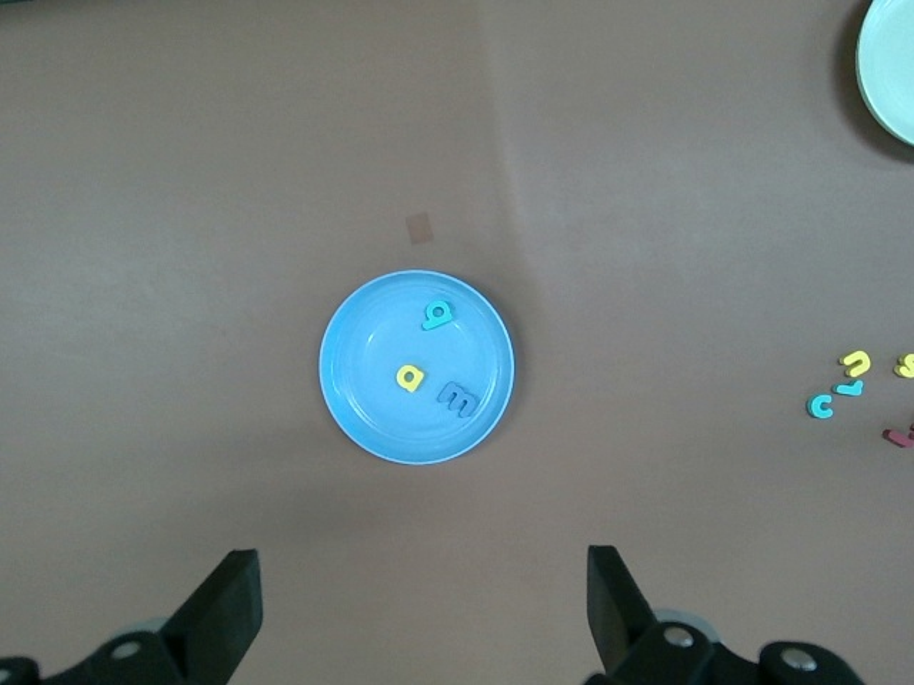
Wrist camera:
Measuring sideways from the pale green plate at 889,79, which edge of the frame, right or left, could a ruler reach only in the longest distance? left
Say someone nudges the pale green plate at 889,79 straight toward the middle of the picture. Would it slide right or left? left
